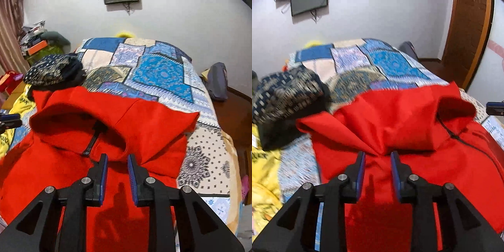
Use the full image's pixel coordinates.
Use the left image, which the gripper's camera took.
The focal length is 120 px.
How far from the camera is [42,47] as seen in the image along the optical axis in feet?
3.294

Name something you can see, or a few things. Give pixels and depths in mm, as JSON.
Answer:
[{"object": "patchwork bedspread", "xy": [158, 73], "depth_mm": 465}, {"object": "dark zipper", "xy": [91, 142], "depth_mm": 210}]

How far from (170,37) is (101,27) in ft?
2.818

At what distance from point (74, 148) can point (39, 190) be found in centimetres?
10.3

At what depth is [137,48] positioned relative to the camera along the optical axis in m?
0.611

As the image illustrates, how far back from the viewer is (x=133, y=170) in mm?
90

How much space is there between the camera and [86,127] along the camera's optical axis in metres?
0.225

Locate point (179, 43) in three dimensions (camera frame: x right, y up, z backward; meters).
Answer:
(0.656, 0.966, -1.048)

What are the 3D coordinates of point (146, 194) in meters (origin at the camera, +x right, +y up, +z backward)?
(0.014, -0.044, -0.067)

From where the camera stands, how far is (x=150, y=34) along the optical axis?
1.081 metres

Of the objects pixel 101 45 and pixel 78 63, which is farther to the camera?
pixel 101 45

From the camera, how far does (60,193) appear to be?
0.201 ft

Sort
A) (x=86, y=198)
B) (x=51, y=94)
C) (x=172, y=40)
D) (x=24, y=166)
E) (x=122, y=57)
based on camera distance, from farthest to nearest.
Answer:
(x=172, y=40), (x=122, y=57), (x=51, y=94), (x=24, y=166), (x=86, y=198)

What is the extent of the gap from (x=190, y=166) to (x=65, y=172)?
248 mm

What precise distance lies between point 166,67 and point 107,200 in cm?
54.5

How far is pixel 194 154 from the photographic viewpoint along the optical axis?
0.785 feet

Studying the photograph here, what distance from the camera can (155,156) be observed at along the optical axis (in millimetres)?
215

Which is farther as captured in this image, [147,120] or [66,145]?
[147,120]
